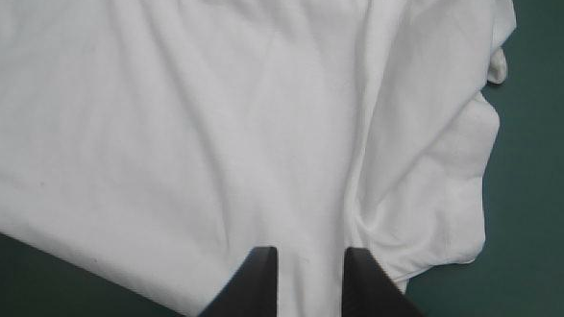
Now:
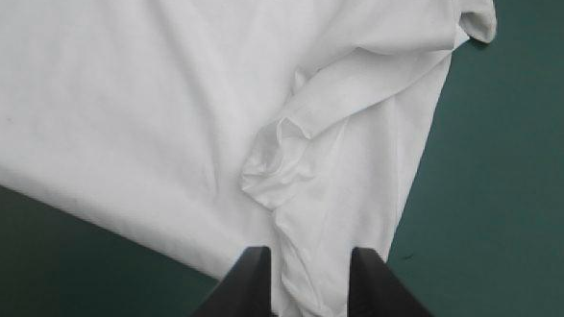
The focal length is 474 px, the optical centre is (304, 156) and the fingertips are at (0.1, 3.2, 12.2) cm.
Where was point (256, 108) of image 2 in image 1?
[267, 160]
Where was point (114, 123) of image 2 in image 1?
[134, 184]
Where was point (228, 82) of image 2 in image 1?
[240, 136]
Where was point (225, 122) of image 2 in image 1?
[237, 176]
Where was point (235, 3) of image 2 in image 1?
[246, 61]
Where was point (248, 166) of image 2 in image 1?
[257, 219]
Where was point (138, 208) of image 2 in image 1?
[153, 266]
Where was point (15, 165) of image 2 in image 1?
[44, 227]
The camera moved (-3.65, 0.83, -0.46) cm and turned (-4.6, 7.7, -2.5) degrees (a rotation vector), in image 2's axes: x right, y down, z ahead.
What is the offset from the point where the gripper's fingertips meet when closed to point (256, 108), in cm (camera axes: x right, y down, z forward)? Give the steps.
Same point in image 1: (267, 160)
Lens distortion: small
Without the rotation = (267, 160) rotated by (4.6, -7.7, 2.5) degrees = (202, 118)
Disparity in x = 202 − 256 = -54 px
Pixels from centre = 202 − 304 = -102 px
Depth = (focal length × move right − pixels from centre × move ahead) / disparity = (474 × (-3.65) − (-102) × (-0.46)) / (-54) = (-1730.1 − 46.92) / (-54) = -1777.02 / (-54) = 32.9 cm
Right of the camera = (x − centre x) × depth / focal length = (256 − 304) × 32.9 / 474 = -3.3 cm
Down from the camera = (y − centre y) × depth / focal length = (108 − 156) × 32.9 / 474 = -3.3 cm
From the fingertips = (right, down, depth) − fingertips = (-3.3, -3.3, 32.9) − (0.1, 3.2, 12.2) = (-3.4, -6.5, 20.7) cm
Between the fingers? no
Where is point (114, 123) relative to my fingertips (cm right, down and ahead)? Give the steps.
Same point in image 1: (134, 184)
Lens distortion: small
Without the rotation = (134, 184) rotated by (4.6, -7.7, 2.5) degrees = (58, 137)
Disparity in x = 58 − 114 = -56 px
Pixels from centre = 58 − 304 = -246 px
Depth = (focal length × move right − pixels from centre × move ahead) / disparity = (474 × (-3.65) − (-246) × (-0.46)) / (-56) = (-1730.1 − 113.16) / (-56) = -1843.26 / (-56) = 32.9 cm
Right of the camera = (x − centre x) × depth / focal length = (114 − 304) × 32.9 / 474 = -13.2 cm
Down from the camera = (y − centre y) × depth / focal length = (123 − 156) × 32.9 / 474 = -2.3 cm
From the fingertips = (right, down, depth) − fingertips = (-13.2, -2.3, 32.9) − (0.1, 3.2, 12.2) = (-13.3, -5.5, 20.7) cm
Between the fingers? no
